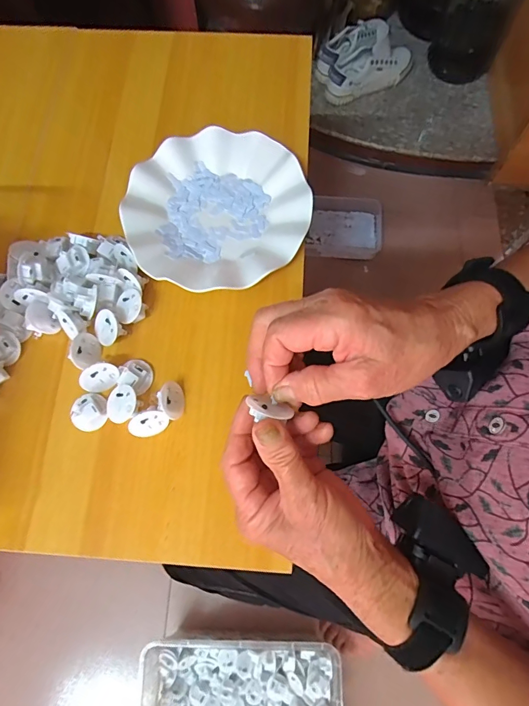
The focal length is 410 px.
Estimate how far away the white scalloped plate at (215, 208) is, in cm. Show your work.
Edges: (119, 208), (313, 208)
Actual size ≈ 19.6 cm
Size in pixels = 313 - 119 = 194 px
Depth = focal length * actual size / size in pixels = 410 * 19.6 / 194 = 41.4 cm
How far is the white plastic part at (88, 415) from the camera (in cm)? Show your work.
Edges: (88, 393), (88, 432)
Actual size ≈ 3.4 cm
Size in pixels = 432 - 393 = 39 px
Depth = focal length * actual size / size in pixels = 410 * 3.4 / 39 = 35.7 cm
